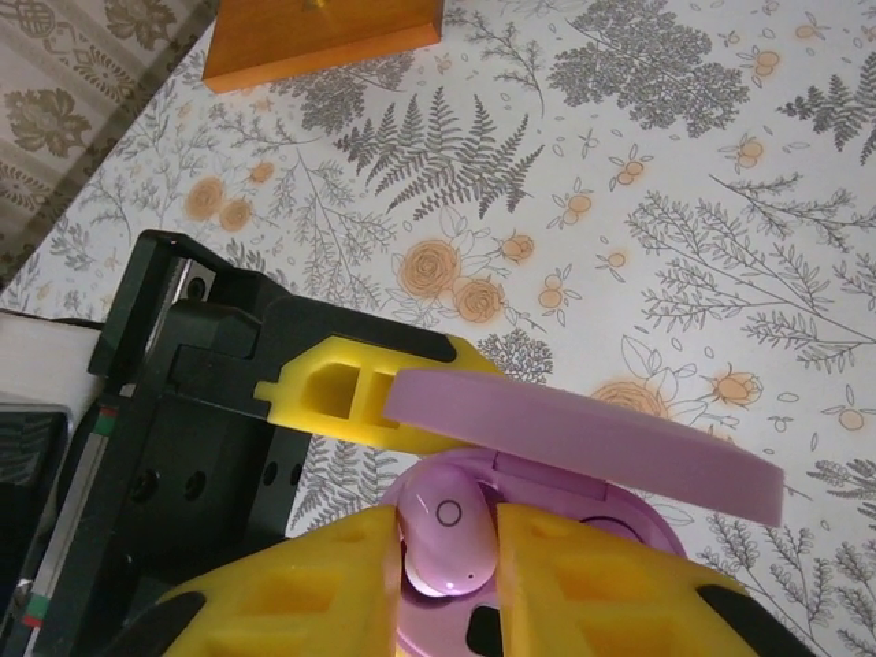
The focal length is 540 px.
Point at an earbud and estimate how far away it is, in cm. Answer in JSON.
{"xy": [448, 530], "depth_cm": 8.5}
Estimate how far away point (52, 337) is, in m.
0.110
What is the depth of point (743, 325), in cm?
26.7
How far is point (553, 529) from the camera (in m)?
0.080
